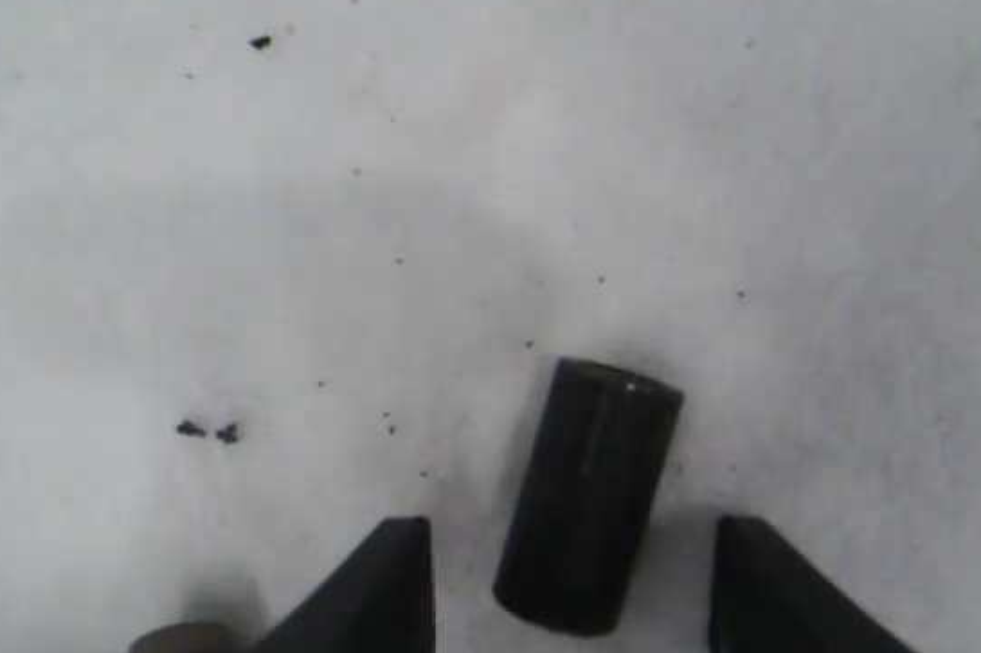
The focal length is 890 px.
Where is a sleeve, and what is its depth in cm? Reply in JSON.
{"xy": [585, 495], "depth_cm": 11.2}
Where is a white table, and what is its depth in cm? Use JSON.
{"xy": [852, 166], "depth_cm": 11.9}
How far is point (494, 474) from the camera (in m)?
0.128
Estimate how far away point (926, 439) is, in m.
0.117
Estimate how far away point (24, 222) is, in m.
0.142
